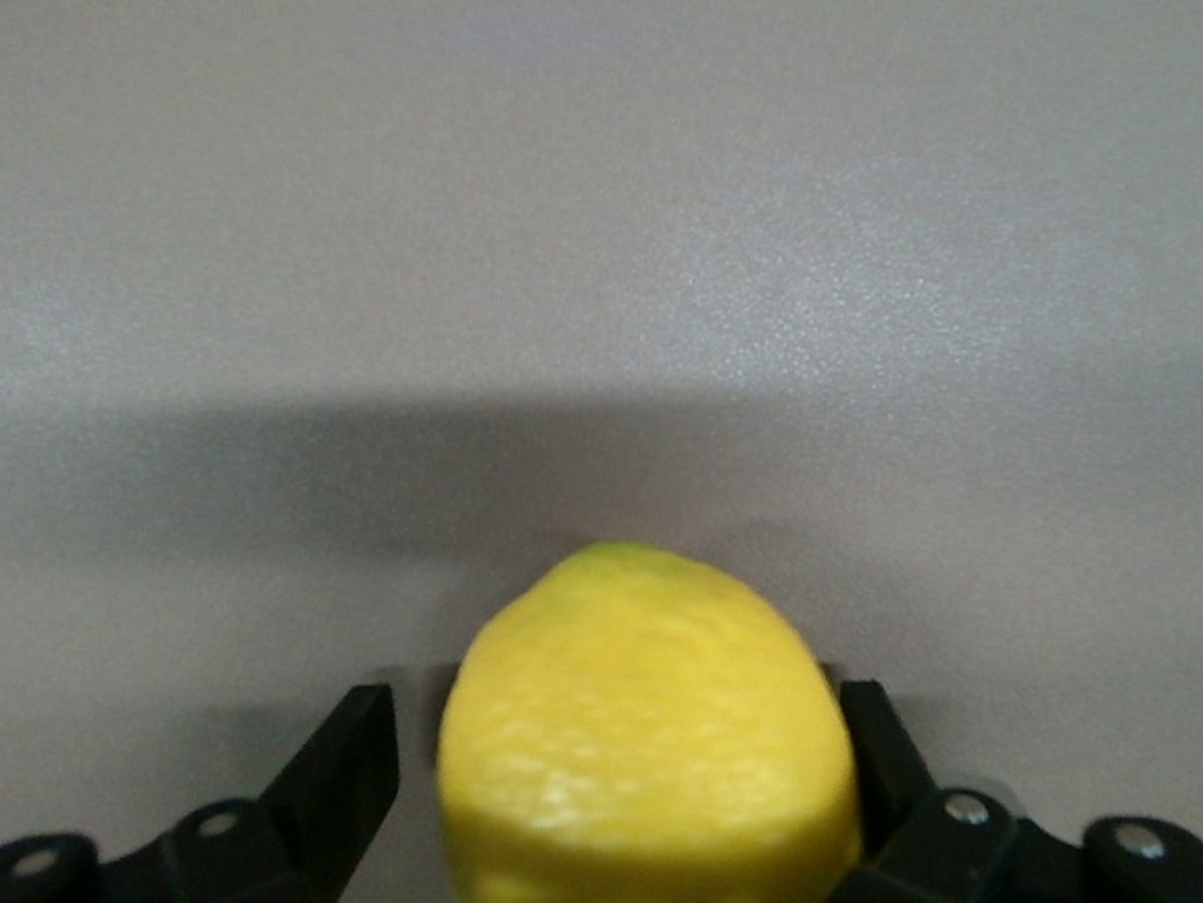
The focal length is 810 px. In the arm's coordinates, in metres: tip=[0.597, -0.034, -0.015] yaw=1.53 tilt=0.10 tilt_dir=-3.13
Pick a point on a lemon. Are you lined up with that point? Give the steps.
Lemon: pixel (649, 726)
Where the gripper would land: (619, 699)
Offset right in the picture: about 0.007 m
Offset up in the picture: about 0.016 m, ignoring height (the point only appears below the landing spot because of the viewpoint)
Picture right, in the arm's axes = (cos(yaw), sin(yaw)) = (cos(1.53), sin(1.53)) = (0.041, 0.999)
Picture up, in the arm's axes = (-sin(yaw), cos(yaw)) = (-0.999, 0.041)
Move = offset right * picture right + offset up * picture up = 0.007 * (0.041, 0.999) + 0.016 * (-0.999, 0.041) = (-0.016, 0.008) m
Target = tip + move = (0.597, -0.034) + (-0.016, 0.008) = (0.581, -0.026) m
Length of the move = sqrt((-0.016)^2 + 0.008^2) = 0.018 m
Lined up (within 0.02 m)? 0.018 < 0.02, so yes
